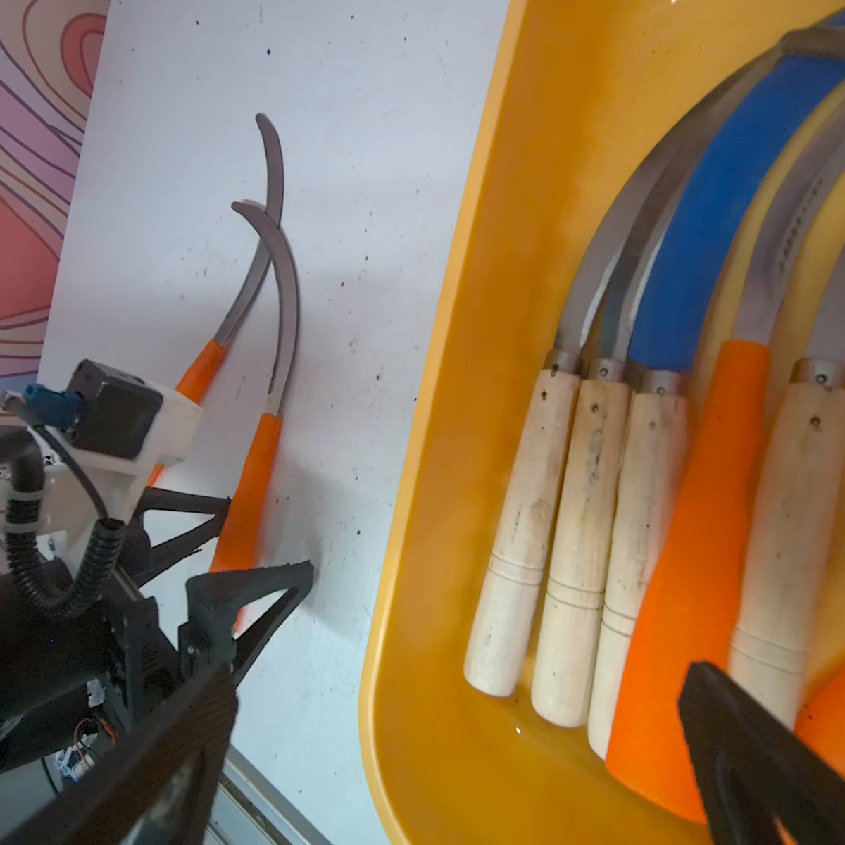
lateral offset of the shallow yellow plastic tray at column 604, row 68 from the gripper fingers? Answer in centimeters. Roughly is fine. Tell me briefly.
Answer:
About 6 centimetres right.
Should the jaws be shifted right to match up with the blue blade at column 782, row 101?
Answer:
Yes.
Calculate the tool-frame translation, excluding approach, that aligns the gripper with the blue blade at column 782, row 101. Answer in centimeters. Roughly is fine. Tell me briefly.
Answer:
Shift 12 centimetres right and 11 centimetres up.
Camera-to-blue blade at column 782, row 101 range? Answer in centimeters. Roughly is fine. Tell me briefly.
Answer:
About 18 centimetres from the camera.
